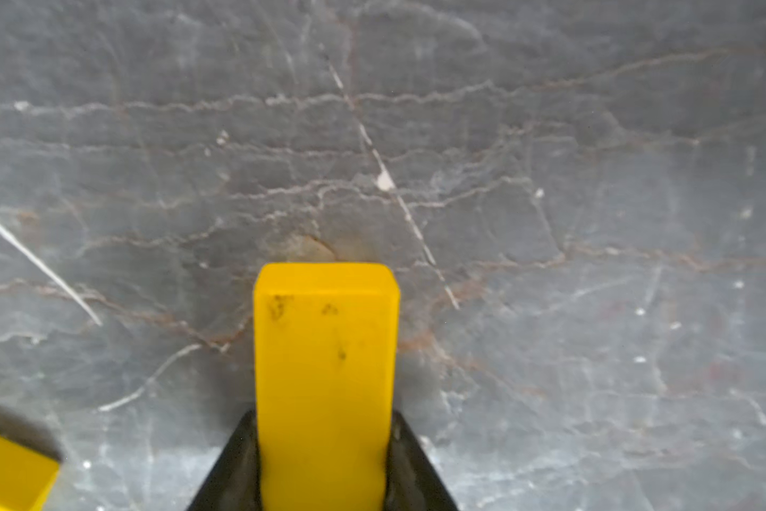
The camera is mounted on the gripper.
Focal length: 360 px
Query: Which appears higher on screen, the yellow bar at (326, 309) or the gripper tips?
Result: In the picture, the yellow bar at (326, 309) appears higher than the gripper tips.
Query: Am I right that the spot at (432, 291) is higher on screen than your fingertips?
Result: Yes.
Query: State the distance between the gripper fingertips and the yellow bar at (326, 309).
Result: The fingertips are 4 cm from the yellow bar at (326, 309).
